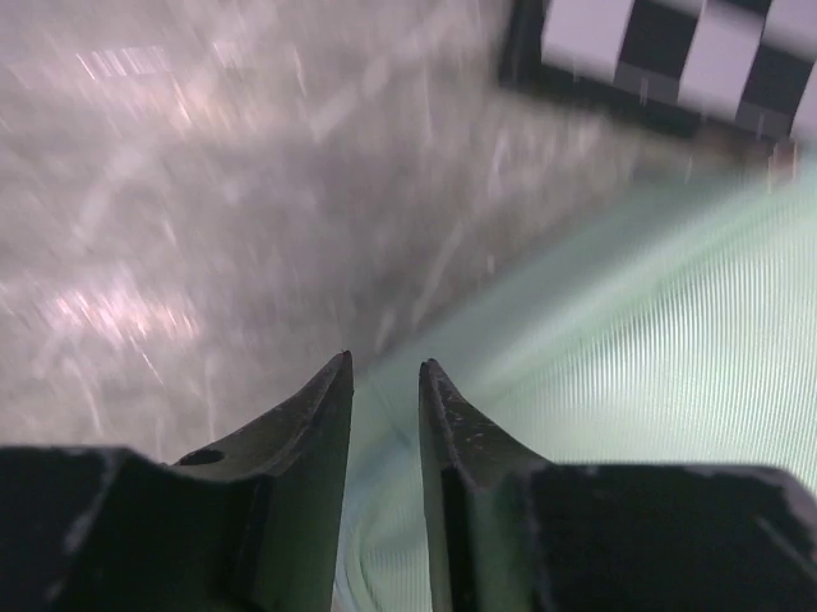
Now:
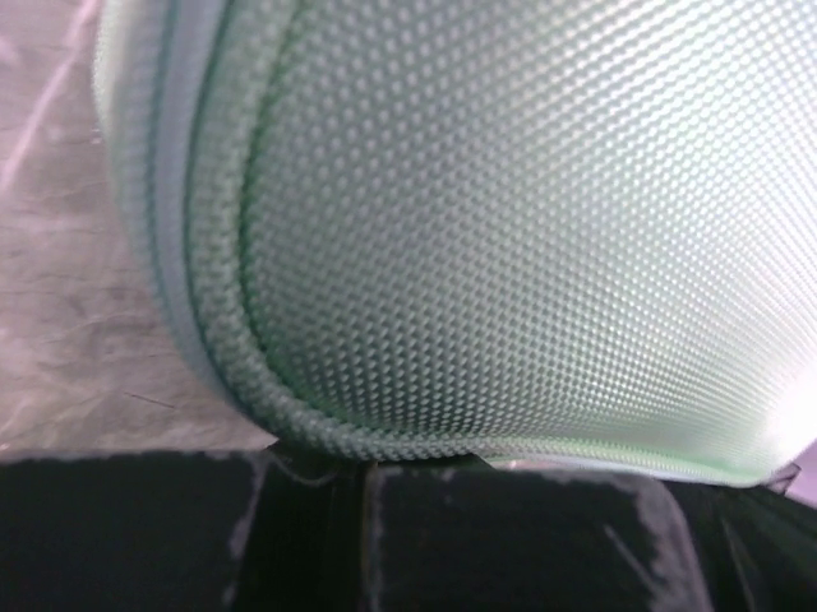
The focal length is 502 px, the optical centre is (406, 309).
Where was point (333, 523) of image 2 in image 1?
on the gripper
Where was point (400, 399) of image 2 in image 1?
moved
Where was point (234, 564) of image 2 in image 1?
on the gripper
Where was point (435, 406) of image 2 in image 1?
moved
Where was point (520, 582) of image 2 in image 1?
on the gripper
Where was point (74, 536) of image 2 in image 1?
on the gripper
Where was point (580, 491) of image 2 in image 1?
on the gripper
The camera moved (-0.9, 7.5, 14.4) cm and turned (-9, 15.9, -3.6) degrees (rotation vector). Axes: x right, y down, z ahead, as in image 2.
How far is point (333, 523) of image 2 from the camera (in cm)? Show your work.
In image 1: it moves with the camera, so can't triangulate
Depth by eye ≈ 5.1 cm
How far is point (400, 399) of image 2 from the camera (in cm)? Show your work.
In image 1: it moved, so can't triangulate
Depth by eye ≈ 7.8 cm
